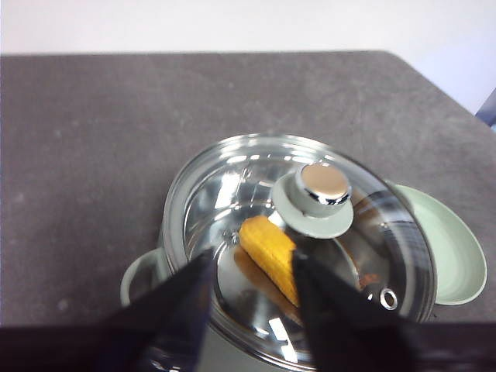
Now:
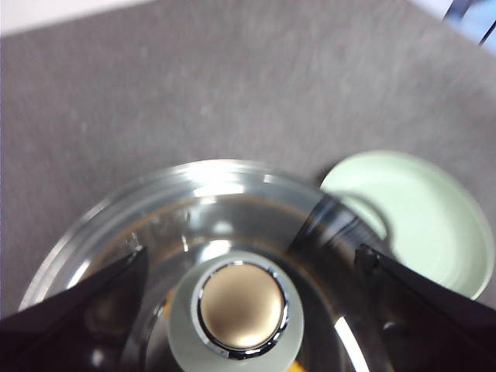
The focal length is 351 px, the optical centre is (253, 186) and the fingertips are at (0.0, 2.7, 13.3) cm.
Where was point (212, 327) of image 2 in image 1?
[309, 186]
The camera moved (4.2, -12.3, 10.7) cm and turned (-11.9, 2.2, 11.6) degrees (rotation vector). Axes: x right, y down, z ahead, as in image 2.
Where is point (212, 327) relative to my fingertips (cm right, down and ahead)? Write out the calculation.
Same point in image 1: (309, 186)
Lens distortion: small
Corrected for the turn = (309, 186) rotated by (11.9, -2.2, -11.6) degrees = (288, 102)
Disparity in y = 102 − 327 = -225 px
Pixels from centre = 102 − 186 = -84 px
Depth = (focal length × move down − pixels from centre × move ahead) ÷ disparity = (351 × (-12.3) − (-84) × 10.7) ÷ (-225) = (-4317.3 − (-898.8)) ÷ (-225) = -3418.5 ÷ (-225) = 15.2 cm
Right of the camera = (x − centre x) × depth ÷ focal length = (212 − 253) × 15.2 ÷ 351 = -1.8 cm
Down from the camera = (y − centre y) × depth ÷ focal length = (327 − 186) × 15.2 ÷ 351 = 6.1 cm
From the fingertips = (right, down, depth) − fingertips = (-1.8, 6.1, 15.2) − (0.0, 2.7, 13.3) = (-1.8, 3.4, 1.9) cm
If I closed now, would that point be between the fingertips? no
